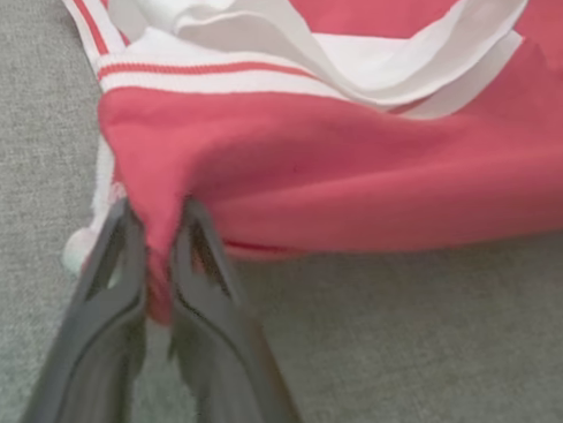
1. Tell me how far into the scene the point at x=442, y=386 sits, measured from the camera. Give it in inches.
The point at x=442, y=386 has a depth from the camera of 5.5 in.
2. Work out how far the point at x=442, y=386 is from the point at x=29, y=327. Give it in inches.
Going straight from the point at x=442, y=386 to the point at x=29, y=327 covers 3.7 in.
3. How far is the point at x=200, y=84 from the point at x=320, y=415? Give it in inches.
The actual distance between the point at x=200, y=84 and the point at x=320, y=415 is close to 2.9 in.
4. The point at x=29, y=327 and the point at x=480, y=338: which is further from the camera?
Of the point at x=29, y=327 and the point at x=480, y=338, the one sitting further away is the point at x=480, y=338.
5. Is the point at x=320, y=415 further away from the camera than the point at x=50, y=8? (Y/N)
N
6. distance camera the point at x=200, y=84
Give it in inches.
Measured from the camera, the point at x=200, y=84 is 4.6 in away.
